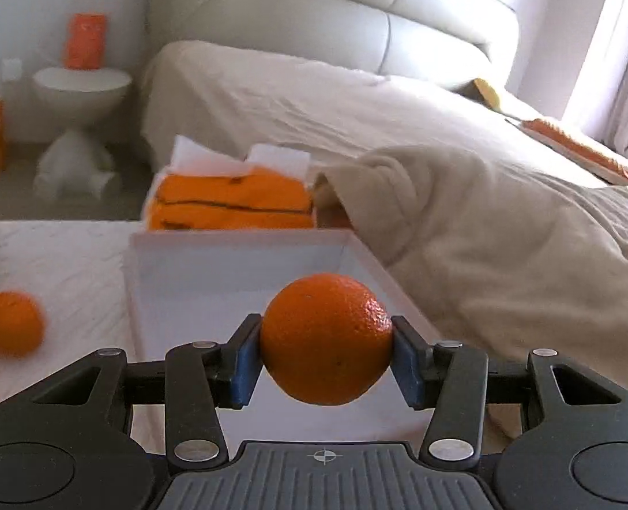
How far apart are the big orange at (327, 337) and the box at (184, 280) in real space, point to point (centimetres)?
24
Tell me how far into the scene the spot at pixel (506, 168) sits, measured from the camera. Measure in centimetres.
39
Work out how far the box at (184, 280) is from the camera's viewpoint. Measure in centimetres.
33
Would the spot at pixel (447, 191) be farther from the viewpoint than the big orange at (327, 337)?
yep
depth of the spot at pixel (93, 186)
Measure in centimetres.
130
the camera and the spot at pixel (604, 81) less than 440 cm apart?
yep
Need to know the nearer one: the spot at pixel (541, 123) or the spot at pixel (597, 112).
spot at pixel (541, 123)
